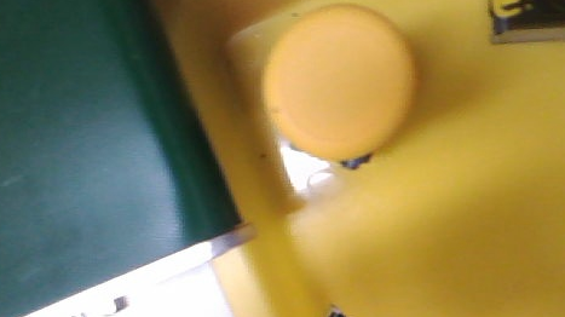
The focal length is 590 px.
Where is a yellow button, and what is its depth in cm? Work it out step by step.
Pixel: (339, 75)
Opposite edges: (286, 136), (395, 27)
Apparent span = sqrt((395 - 286)**2 + (136 - 27)**2) = 154 px
Actual span ~ 3.8 cm
Distance = focal length * actual span / apparent span = 590 * 3.8 / 154 = 14.6 cm
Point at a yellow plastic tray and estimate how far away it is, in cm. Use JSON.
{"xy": [532, 225], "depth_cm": 22.4}
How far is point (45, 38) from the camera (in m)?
0.16
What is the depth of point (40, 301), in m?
0.17
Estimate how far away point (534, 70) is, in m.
0.22
